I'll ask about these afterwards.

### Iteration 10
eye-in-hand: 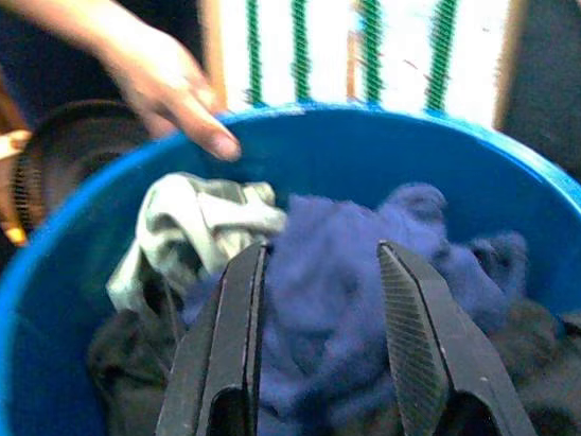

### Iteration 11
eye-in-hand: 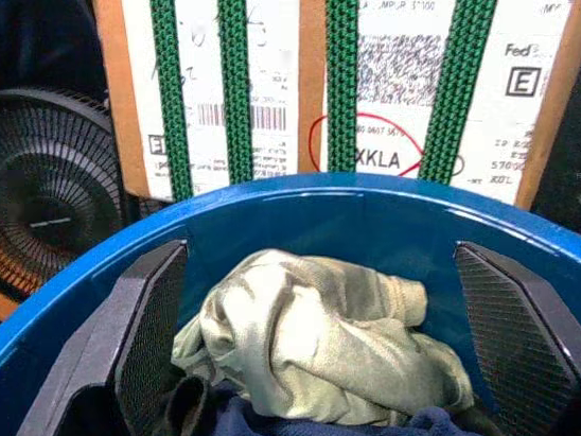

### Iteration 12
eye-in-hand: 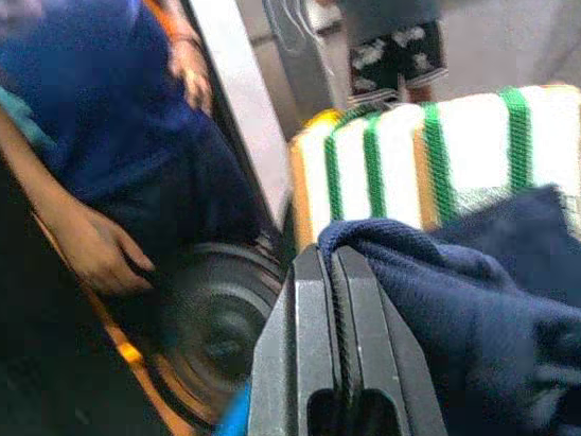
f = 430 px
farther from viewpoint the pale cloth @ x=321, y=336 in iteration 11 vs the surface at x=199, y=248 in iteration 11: the surface at x=199, y=248 in iteration 11
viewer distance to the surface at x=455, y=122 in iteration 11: 20.8 cm
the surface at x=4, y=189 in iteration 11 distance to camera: 54.9 cm
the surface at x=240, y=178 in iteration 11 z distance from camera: 25.2 cm
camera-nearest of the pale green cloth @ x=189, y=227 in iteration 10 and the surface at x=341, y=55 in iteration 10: the pale green cloth @ x=189, y=227 in iteration 10
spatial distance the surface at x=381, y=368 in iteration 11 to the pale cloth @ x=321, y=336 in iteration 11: 3.0 cm
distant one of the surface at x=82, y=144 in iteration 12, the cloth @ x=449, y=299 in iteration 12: the surface at x=82, y=144 in iteration 12
